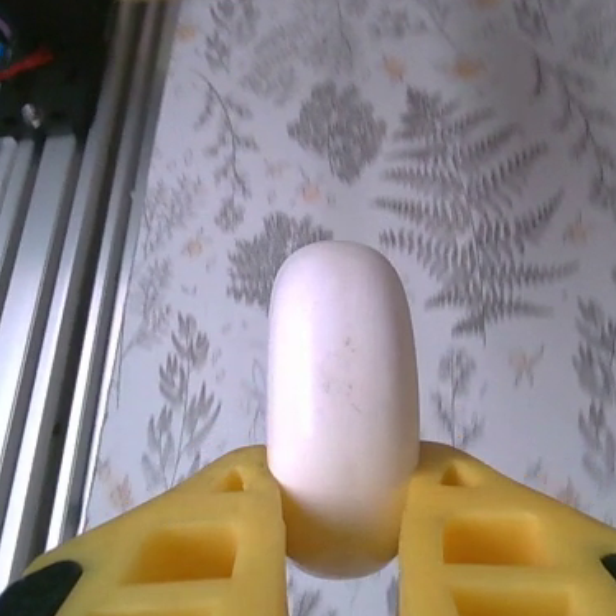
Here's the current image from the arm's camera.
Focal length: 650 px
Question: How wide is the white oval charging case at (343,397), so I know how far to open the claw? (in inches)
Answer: Maybe 0.8 in.

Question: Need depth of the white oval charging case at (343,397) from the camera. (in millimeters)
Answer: Maybe 79 mm.

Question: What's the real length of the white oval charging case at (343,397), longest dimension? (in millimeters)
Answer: I'd guess 45 mm.

